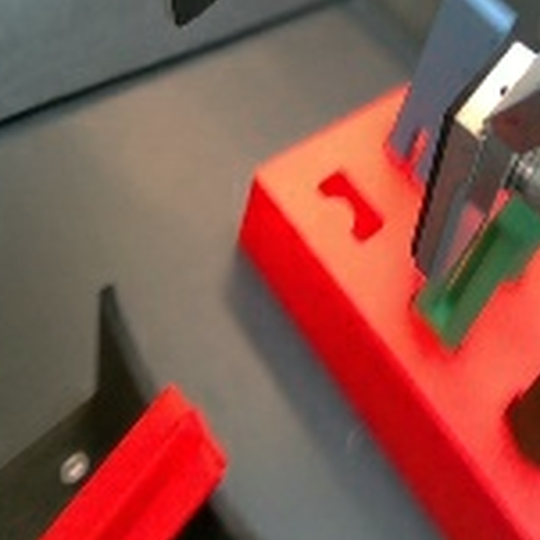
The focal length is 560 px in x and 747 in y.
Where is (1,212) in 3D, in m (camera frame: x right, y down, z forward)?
(-0.164, -0.027, 0.341)

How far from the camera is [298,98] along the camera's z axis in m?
0.47

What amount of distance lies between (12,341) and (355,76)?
343mm

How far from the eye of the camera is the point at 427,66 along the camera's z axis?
34.9cm

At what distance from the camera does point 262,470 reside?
30.7cm

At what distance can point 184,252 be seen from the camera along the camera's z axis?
363 millimetres

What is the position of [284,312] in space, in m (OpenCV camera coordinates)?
(0.009, 0.020, 0.361)

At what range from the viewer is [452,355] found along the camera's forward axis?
12.34 inches

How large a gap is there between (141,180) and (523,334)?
257 millimetres

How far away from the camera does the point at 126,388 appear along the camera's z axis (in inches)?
10.13

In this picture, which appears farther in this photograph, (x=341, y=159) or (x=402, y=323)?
(x=341, y=159)

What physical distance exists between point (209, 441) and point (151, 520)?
0.096 ft

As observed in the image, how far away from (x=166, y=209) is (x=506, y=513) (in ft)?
0.79

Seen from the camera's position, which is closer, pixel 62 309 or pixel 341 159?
pixel 62 309

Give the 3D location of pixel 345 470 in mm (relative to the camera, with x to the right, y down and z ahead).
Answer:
(42, 84, 320)

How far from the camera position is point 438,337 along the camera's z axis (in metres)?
0.32

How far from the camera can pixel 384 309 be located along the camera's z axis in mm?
317

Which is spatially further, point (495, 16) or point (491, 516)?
point (495, 16)

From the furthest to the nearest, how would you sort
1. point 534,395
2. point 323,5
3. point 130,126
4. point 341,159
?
1. point 323,5
2. point 130,126
3. point 341,159
4. point 534,395

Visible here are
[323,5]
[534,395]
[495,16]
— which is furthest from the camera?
[323,5]

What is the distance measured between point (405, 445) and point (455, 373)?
4.1cm

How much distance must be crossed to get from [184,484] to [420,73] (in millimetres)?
247

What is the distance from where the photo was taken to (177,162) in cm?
40.0
